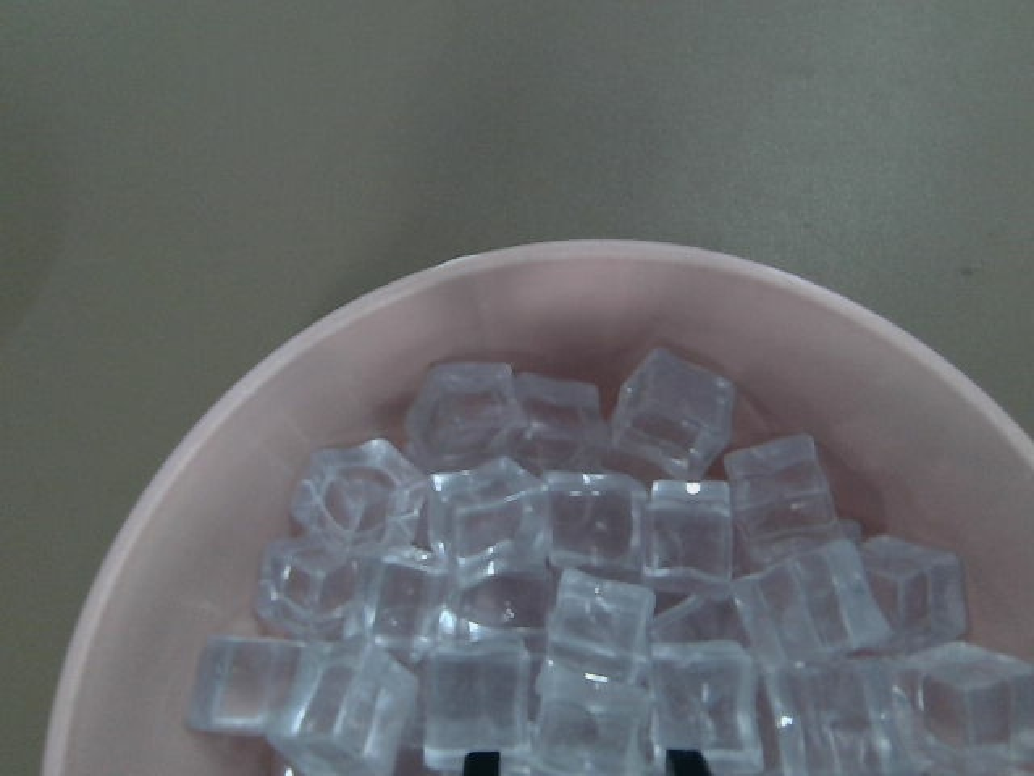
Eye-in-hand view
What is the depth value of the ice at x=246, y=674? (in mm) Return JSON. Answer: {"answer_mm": 169}
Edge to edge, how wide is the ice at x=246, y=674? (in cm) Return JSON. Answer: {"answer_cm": 2.1}
